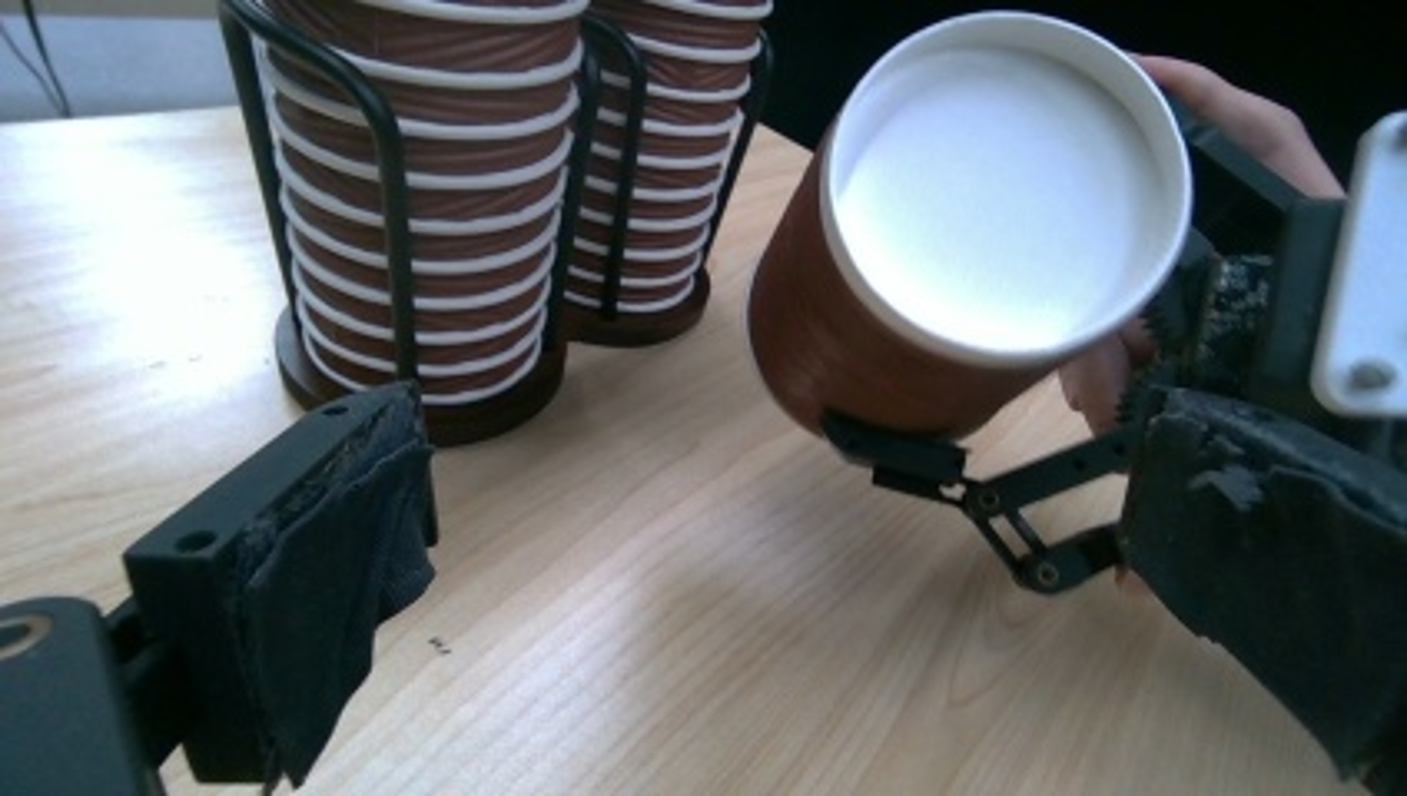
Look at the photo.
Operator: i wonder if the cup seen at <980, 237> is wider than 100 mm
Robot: No
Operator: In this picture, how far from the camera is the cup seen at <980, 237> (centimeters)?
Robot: Around 13.7 cm.
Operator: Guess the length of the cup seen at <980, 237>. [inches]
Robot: I'd put the cup seen at <980, 237> at 4.4 in.
